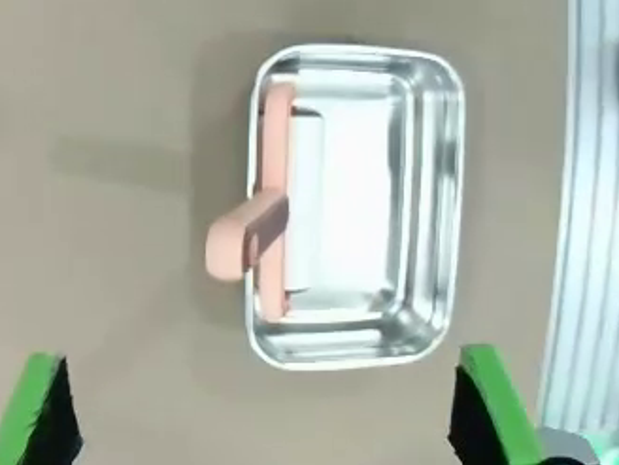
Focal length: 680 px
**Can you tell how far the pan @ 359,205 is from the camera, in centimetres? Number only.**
44.8

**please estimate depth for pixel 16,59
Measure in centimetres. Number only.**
37.5

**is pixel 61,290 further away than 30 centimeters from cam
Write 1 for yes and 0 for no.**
1

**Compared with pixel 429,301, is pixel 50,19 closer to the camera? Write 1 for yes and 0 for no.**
1

